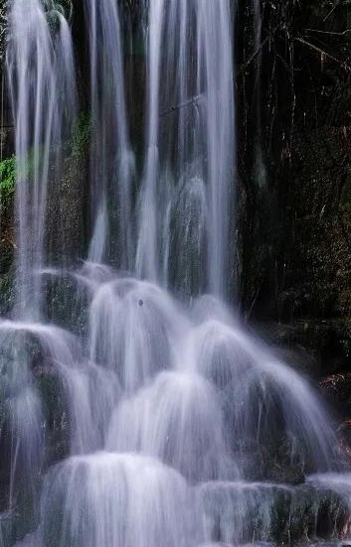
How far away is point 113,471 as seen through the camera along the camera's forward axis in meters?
5.26

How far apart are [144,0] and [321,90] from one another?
231 cm

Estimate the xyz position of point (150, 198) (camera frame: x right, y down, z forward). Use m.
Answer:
(-0.27, -0.83, 7.45)

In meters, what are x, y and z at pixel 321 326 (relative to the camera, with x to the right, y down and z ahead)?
(1.53, 0.55, 7.21)

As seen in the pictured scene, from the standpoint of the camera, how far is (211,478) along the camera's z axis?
5434 mm

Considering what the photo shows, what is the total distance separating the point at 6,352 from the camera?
563 centimetres

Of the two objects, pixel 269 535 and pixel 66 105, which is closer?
pixel 269 535

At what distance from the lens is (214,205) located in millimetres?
7399

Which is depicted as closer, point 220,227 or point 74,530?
point 74,530

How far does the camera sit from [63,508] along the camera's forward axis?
500 centimetres

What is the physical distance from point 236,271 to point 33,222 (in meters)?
2.25

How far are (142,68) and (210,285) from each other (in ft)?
8.17

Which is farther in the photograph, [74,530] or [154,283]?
[154,283]

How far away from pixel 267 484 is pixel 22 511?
1.84 metres

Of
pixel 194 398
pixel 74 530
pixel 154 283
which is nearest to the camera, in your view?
pixel 74 530

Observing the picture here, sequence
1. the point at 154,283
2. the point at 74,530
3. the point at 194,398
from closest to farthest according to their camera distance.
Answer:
the point at 74,530 → the point at 194,398 → the point at 154,283

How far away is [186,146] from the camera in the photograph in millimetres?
7524

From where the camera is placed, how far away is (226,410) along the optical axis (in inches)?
229

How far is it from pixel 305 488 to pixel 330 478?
1.60 ft

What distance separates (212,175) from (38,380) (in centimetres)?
308

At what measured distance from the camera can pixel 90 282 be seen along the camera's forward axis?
6793 millimetres

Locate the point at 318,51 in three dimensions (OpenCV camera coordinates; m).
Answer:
(1.64, -2.55, 7.78)

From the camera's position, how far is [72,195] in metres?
7.54
